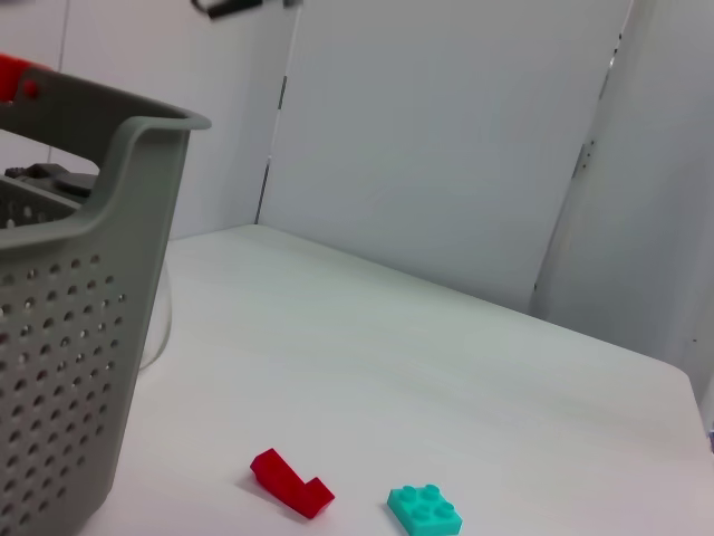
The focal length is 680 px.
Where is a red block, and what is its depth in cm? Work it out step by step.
Location: (310, 497)
Edge pixels: (255, 460), (324, 506)
Span in pixels = √((324 - 255)² + (506 - 460)²) = 83 px
Real span ≈ 4.8 cm
Depth = focal length × real span / span in pixels = 680 × 4.8 / 83 = 39.3 cm
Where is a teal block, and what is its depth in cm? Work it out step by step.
Location: (425, 514)
Edge pixels: (392, 510), (454, 510)
Span in pixels = 454 - 392 = 62 px
Real span ≈ 3.5 cm
Depth = focal length × real span / span in pixels = 680 × 3.5 / 62 = 38.4 cm
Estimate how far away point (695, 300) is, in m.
0.857
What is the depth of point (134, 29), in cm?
63.0
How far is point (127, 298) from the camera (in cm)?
28.3
